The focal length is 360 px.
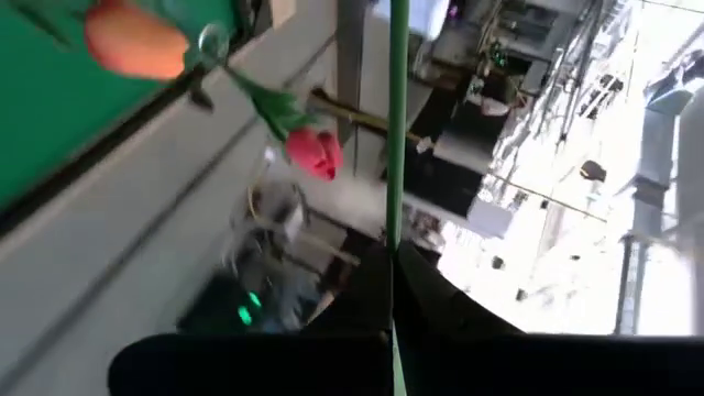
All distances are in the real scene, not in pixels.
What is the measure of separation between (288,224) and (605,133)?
4.047 meters

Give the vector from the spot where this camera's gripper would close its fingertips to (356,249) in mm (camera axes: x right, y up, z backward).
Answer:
(-11, -452, -3402)

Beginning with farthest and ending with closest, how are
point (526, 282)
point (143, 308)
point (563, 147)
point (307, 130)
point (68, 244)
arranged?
point (563, 147)
point (526, 282)
point (143, 308)
point (68, 244)
point (307, 130)

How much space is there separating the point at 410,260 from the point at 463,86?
5.197m

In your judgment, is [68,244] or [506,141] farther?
[506,141]

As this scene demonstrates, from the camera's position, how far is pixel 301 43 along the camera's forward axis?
95.63 inches

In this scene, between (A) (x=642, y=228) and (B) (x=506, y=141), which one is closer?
(A) (x=642, y=228)

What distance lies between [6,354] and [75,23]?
167.6cm

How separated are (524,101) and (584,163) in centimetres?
115.4

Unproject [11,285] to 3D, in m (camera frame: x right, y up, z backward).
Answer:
(-1.284, -0.312, -1.314)

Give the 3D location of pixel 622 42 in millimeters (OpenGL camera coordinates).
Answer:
(3217, 1930, -4288)

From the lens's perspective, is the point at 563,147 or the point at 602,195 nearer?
the point at 602,195

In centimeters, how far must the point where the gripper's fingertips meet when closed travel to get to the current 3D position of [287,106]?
30.0

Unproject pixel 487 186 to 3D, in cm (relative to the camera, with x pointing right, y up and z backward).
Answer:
(182.0, 20.6, -496.1)

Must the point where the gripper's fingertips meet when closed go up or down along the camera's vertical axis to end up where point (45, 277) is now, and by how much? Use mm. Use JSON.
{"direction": "down", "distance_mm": 289}

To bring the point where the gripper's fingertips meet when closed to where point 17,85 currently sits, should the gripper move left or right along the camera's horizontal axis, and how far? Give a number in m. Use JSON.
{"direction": "left", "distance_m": 0.370}

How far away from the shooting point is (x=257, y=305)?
9.088 ft

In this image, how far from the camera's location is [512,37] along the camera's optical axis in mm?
4843

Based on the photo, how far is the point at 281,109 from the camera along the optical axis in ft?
1.214

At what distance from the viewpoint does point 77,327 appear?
1670 millimetres

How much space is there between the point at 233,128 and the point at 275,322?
1538mm

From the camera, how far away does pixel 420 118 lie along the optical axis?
204.55 inches

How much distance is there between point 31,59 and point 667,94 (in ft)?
17.291

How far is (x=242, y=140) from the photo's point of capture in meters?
2.257

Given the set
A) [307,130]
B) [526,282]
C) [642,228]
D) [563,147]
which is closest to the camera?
[307,130]

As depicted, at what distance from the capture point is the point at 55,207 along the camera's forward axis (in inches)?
17.61

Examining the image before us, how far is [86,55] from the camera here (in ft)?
1.388
